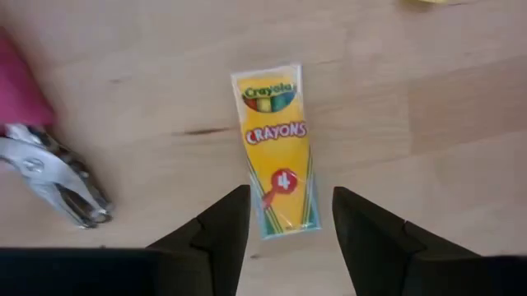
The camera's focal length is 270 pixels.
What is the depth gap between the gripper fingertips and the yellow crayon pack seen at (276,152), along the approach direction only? roughly 4.0 cm
